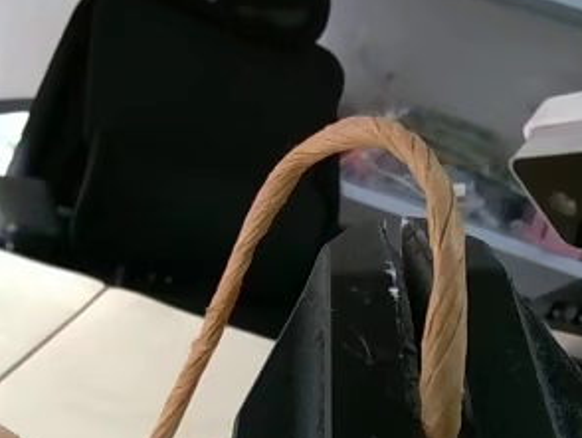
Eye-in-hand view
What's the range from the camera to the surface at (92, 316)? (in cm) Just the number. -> 61.3
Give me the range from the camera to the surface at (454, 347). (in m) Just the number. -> 0.066
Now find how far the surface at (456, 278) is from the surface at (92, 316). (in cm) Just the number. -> 57.3
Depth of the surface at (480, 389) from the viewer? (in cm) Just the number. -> 6.4
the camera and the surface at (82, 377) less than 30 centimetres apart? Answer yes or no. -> No.
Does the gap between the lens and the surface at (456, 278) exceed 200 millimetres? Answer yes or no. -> No.
